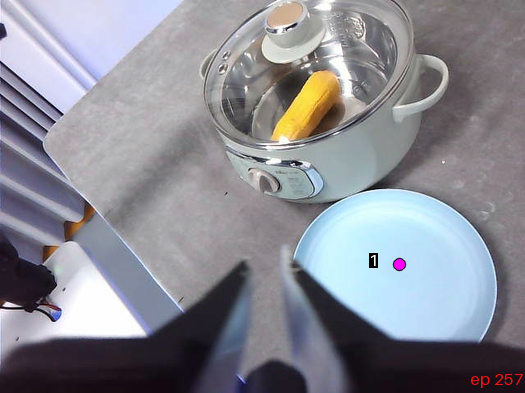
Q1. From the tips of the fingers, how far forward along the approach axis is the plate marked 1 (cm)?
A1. 22.7cm

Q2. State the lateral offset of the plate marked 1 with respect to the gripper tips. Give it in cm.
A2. 14.0cm right

